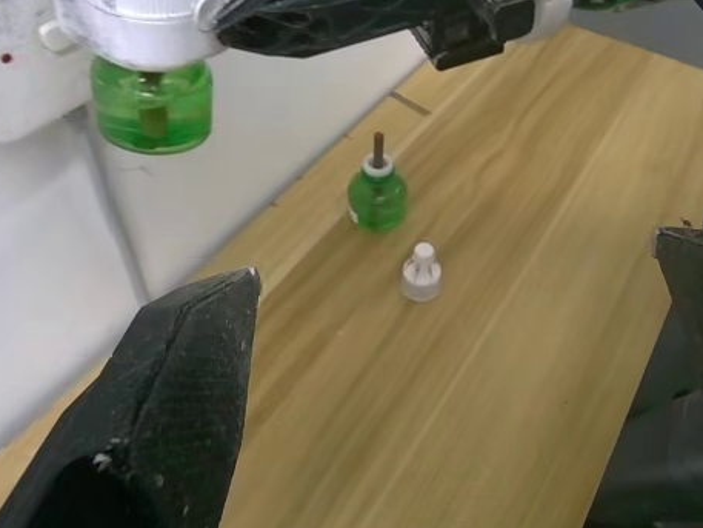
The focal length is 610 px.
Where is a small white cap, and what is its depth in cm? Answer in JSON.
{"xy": [422, 271], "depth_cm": 38.7}
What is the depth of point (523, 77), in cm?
55.7
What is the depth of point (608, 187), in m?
0.464
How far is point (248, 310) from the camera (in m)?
0.099
